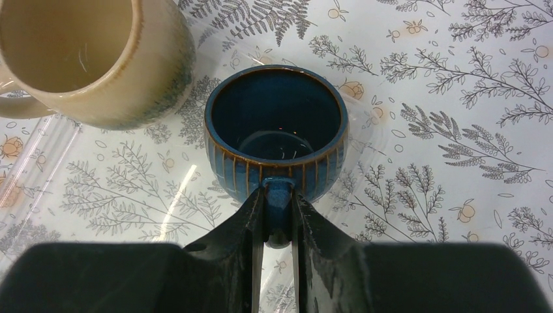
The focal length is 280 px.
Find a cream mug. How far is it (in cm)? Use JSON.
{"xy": [98, 55], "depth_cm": 20.4}
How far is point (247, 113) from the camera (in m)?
0.19
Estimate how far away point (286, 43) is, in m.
0.23
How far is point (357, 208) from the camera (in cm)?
21.8
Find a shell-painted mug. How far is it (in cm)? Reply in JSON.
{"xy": [277, 126], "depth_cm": 20.6}
